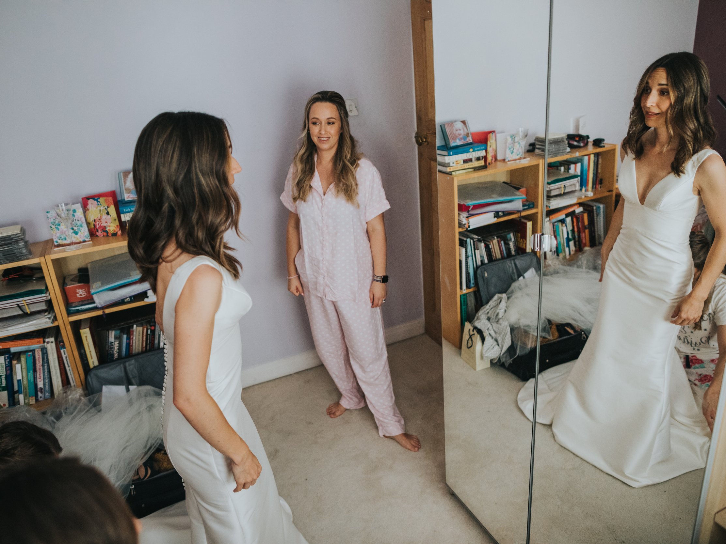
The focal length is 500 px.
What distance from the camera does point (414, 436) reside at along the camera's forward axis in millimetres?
2355

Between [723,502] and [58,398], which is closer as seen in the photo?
[723,502]

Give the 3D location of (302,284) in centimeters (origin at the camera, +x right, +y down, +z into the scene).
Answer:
(-30, 6, 248)

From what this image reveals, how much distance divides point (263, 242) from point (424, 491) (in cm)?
147

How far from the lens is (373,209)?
2.20 m

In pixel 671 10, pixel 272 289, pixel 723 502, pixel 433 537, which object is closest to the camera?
pixel 671 10

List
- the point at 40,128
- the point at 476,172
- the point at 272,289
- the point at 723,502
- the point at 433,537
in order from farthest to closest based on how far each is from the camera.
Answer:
the point at 272,289 > the point at 40,128 > the point at 433,537 > the point at 476,172 > the point at 723,502

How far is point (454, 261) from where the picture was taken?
1.67 meters

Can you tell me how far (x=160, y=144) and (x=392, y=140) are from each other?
72.7 inches

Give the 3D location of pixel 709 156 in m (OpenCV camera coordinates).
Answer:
(0.58, -0.20, 0.85)

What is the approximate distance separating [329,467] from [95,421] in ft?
3.35

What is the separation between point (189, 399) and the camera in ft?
3.74

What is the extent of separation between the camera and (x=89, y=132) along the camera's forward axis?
2260 mm

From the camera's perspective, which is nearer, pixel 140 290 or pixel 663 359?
pixel 663 359

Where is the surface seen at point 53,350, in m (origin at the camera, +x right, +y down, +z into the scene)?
(-1.39, 0.35, 2.24)

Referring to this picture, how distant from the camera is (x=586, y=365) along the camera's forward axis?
1.21 m

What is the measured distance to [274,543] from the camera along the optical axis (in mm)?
1489

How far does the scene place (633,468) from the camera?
3.83ft

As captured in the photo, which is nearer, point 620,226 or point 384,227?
point 620,226

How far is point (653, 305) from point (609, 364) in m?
0.20

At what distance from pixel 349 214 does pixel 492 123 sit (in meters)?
0.96

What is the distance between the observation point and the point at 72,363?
227 cm

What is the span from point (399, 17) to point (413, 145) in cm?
67
